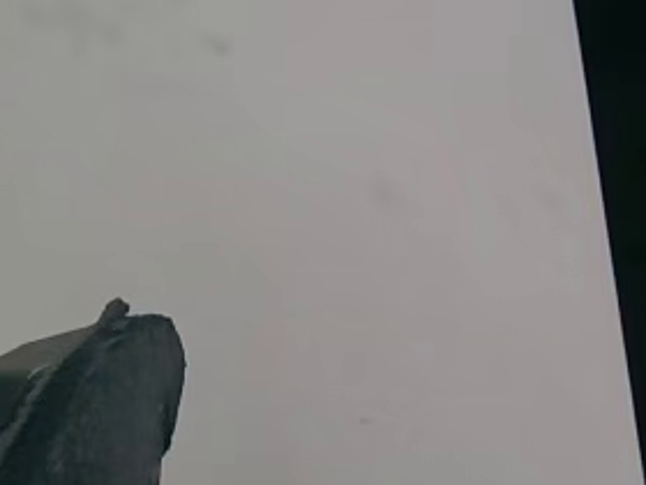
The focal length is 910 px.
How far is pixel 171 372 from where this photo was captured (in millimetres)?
104

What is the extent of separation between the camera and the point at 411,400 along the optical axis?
200mm

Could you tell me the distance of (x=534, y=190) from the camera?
0.953ft

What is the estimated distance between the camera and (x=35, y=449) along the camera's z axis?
0.218 feet

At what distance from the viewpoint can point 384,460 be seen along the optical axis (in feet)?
0.604

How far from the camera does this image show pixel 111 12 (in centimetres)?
25.2

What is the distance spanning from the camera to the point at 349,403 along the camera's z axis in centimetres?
19.0

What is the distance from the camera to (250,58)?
0.267m
